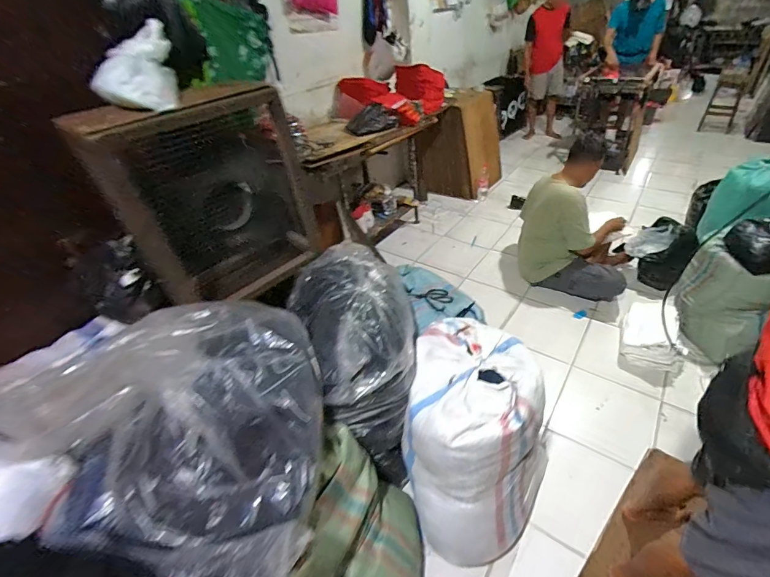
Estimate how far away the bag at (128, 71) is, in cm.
82.7
